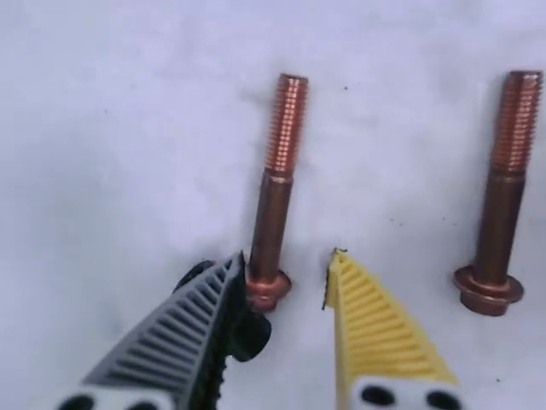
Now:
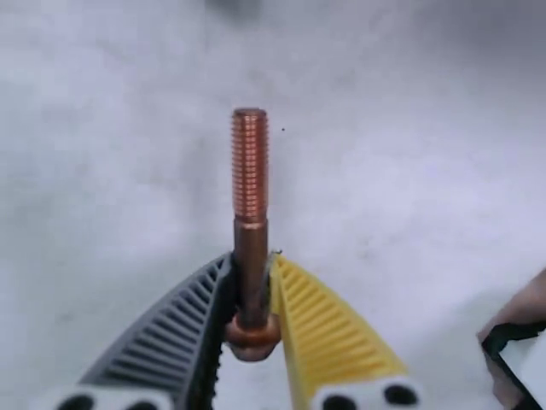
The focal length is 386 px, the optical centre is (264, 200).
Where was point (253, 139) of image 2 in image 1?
moved
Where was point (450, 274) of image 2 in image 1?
out of view
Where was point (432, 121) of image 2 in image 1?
out of view
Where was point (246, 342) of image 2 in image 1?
moved
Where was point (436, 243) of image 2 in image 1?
out of view
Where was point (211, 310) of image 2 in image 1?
on the gripper
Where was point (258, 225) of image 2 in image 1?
moved
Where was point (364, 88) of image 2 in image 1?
out of view
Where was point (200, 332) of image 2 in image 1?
on the gripper
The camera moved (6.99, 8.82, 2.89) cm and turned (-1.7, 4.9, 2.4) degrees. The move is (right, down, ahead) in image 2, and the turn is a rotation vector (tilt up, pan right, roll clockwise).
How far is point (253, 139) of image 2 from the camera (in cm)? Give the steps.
Same point in image 1: it moved, so can't triangulate
Estimated depth ≈ 10.1 cm
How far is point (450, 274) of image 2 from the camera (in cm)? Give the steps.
Same point in image 1: out of view, so can't triangulate
Estimated depth ≈ 16.3 cm
